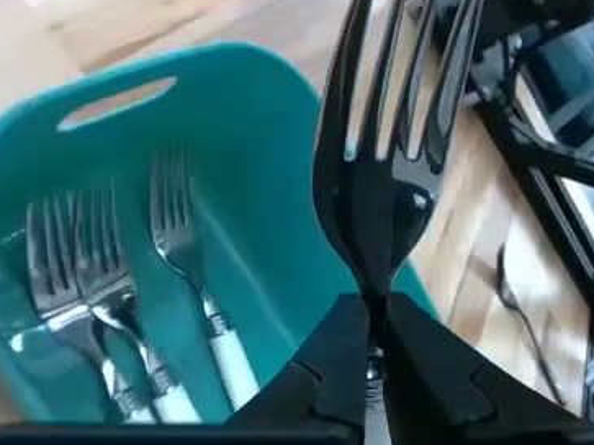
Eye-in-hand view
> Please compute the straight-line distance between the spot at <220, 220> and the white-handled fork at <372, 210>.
Close to 0.175 metres.
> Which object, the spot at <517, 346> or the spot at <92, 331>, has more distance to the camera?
It would be the spot at <517, 346>.
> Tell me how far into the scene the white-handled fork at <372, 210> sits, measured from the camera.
0.095 metres or so.
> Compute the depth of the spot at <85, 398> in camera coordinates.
I'd say 0.201 metres.
